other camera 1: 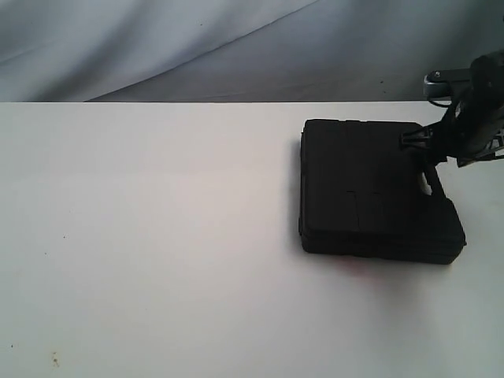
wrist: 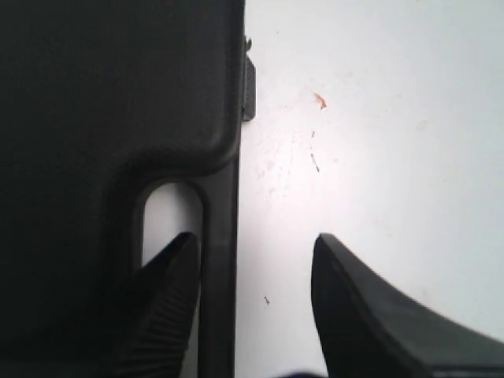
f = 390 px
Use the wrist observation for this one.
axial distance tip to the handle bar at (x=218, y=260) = 24 mm
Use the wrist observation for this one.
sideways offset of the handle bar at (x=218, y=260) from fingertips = 13 mm to the left
